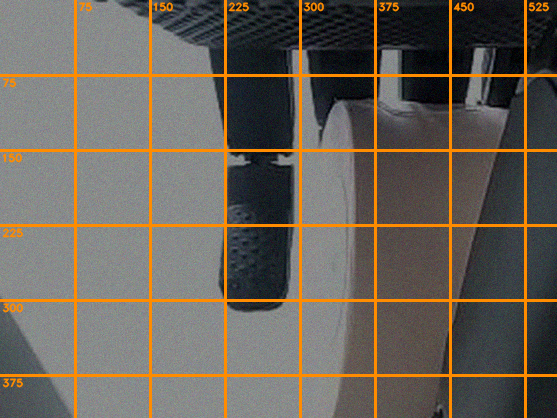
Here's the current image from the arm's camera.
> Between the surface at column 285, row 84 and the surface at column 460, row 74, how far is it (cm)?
4.4 centimeters
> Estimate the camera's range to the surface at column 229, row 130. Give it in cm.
14.8 centimeters
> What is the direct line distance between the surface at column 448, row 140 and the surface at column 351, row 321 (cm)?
3.6 centimeters
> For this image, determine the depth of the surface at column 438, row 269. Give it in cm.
9.6 centimeters
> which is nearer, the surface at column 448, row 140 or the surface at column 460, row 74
The surface at column 448, row 140
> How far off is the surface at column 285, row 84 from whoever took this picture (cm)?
14.7 centimeters
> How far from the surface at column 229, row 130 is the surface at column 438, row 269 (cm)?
7.0 centimeters
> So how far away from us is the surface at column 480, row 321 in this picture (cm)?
8.1 centimeters
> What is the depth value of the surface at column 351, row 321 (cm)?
9.9 centimeters
